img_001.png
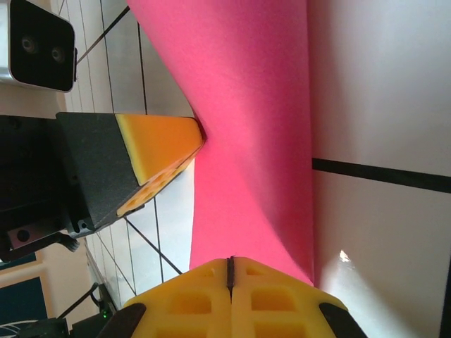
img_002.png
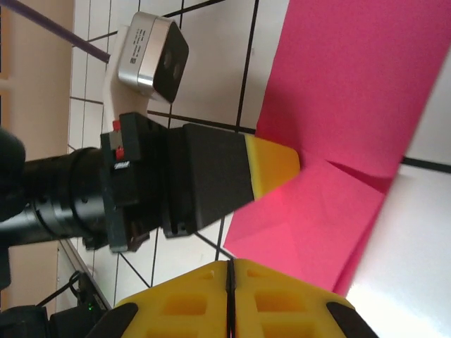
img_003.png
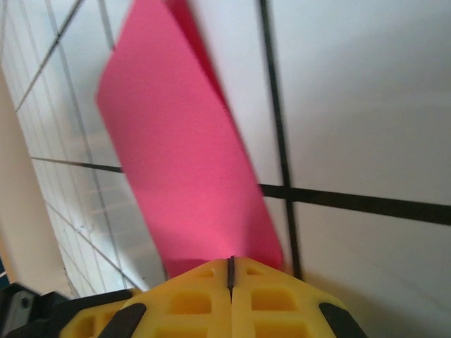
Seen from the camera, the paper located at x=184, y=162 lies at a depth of 11.4cm.
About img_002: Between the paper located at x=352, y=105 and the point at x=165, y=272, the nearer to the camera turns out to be the paper located at x=352, y=105.
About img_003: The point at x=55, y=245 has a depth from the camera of 68.7cm.
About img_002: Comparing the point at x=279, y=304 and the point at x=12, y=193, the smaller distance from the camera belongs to the point at x=279, y=304.
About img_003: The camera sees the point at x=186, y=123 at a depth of 10.5cm.
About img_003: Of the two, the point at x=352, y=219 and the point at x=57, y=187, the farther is the point at x=57, y=187.
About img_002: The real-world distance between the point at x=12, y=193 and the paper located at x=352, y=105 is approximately 18.7cm.
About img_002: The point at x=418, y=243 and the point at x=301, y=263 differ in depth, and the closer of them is the point at x=418, y=243.
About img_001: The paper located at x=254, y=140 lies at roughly 9.7cm from the camera.
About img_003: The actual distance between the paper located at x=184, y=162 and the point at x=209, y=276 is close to 5.0cm.
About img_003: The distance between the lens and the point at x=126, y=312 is 6.1cm.
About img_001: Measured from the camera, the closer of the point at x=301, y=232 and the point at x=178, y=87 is the point at x=301, y=232.
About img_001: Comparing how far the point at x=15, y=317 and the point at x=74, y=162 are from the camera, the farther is the point at x=15, y=317.
